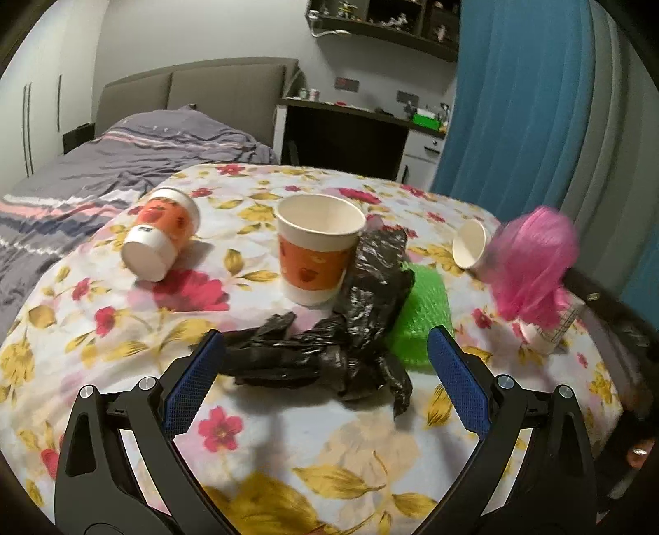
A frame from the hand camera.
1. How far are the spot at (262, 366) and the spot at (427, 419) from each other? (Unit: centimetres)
12.0
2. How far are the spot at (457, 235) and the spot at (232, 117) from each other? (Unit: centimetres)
152.4
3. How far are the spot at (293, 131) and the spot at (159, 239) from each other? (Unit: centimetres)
145.7
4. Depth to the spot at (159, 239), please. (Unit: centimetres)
18.3
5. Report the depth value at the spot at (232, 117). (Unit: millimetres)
1302
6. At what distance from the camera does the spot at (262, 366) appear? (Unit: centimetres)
13.0
